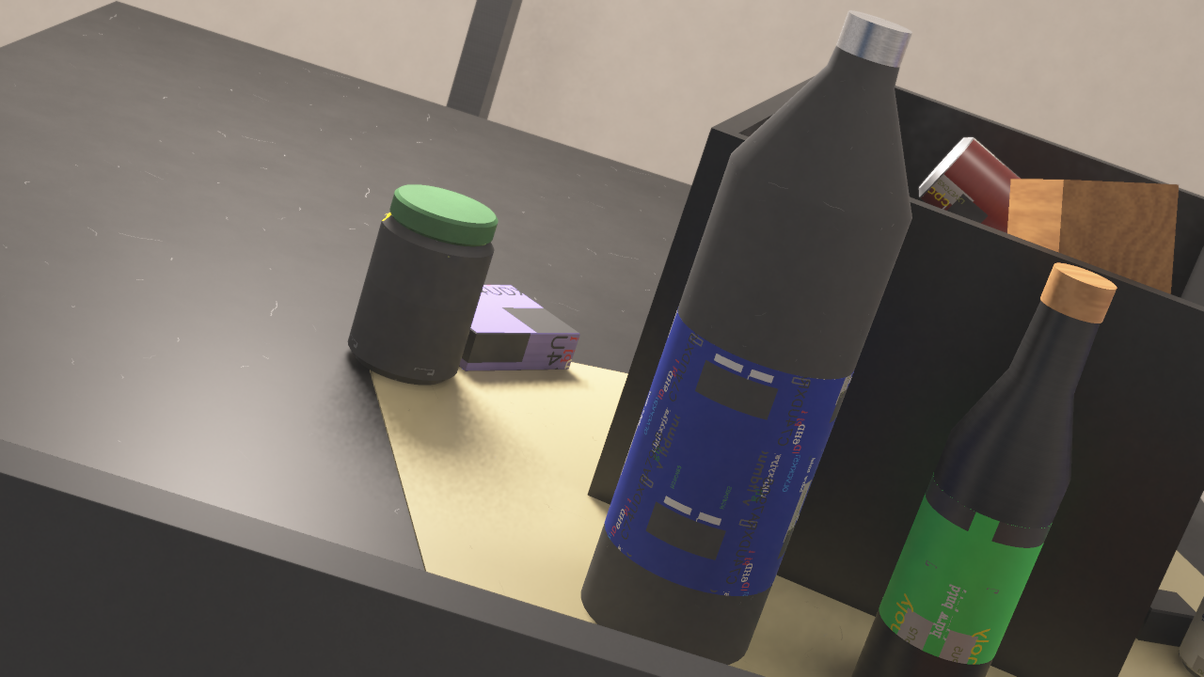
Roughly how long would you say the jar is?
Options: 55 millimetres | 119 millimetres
119 millimetres
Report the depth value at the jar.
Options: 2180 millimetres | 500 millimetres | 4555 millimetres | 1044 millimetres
1044 millimetres
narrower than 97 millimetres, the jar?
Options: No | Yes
Yes
